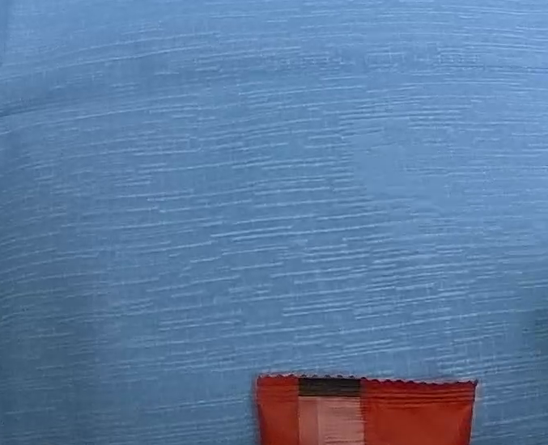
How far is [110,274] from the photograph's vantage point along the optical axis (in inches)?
6.00

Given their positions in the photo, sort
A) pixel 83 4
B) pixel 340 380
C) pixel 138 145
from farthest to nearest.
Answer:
1. pixel 83 4
2. pixel 138 145
3. pixel 340 380

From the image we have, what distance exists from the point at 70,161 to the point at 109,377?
0.063 meters

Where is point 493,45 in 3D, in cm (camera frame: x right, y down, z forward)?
(7.1, -6.0, 18.3)

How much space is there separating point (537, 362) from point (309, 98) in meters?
0.097

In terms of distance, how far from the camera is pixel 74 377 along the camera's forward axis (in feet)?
0.465

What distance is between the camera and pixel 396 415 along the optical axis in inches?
5.39

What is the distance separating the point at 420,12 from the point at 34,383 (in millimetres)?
162

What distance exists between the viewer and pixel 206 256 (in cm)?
15.4

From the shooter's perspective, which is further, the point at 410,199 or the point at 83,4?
the point at 83,4

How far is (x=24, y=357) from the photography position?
0.472 ft

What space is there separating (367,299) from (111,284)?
6.6cm

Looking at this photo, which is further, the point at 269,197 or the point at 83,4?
the point at 83,4

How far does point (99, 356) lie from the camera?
0.144 m

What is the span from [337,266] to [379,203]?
0.022 m

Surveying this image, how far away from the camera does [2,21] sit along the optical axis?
0.187m

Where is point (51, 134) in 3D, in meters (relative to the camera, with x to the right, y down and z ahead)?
(-0.065, -0.027, 0.169)

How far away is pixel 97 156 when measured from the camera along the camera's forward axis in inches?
6.52

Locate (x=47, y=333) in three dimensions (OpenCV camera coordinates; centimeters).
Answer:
(-5.9, 2.7, 14.6)

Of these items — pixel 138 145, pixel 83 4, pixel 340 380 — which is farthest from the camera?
pixel 83 4

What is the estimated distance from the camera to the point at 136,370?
0.469 feet

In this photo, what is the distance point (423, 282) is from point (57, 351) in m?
0.096

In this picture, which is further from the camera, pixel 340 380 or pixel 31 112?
pixel 31 112
